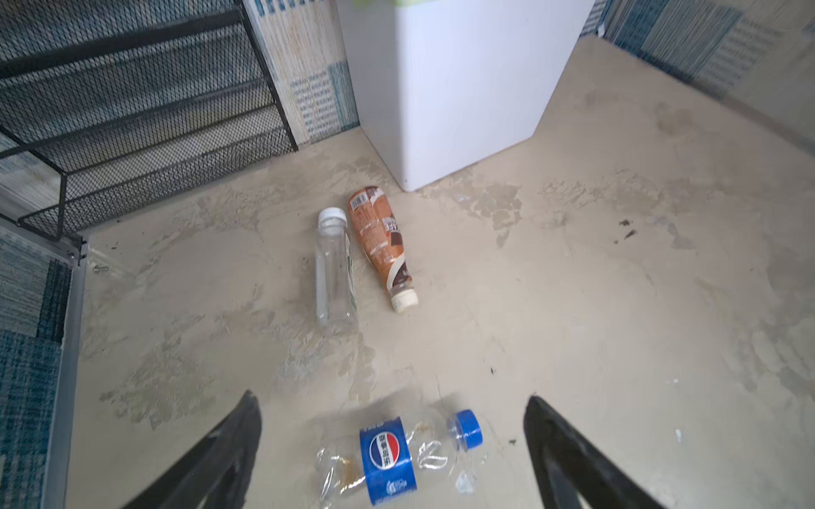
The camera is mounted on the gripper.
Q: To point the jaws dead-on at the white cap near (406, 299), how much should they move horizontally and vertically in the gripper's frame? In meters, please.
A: 0.021 m to the right / 0.120 m down
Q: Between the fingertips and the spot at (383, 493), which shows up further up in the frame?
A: The fingertips
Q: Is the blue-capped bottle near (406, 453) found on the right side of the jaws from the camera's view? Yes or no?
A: Yes
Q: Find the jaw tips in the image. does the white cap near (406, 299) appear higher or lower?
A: Higher
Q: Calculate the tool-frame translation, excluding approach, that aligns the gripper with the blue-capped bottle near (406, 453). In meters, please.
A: 0.015 m to the right / 0.175 m down
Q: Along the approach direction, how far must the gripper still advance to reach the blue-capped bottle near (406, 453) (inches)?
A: 3.3 in
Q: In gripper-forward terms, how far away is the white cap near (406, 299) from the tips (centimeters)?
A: 21.9 cm
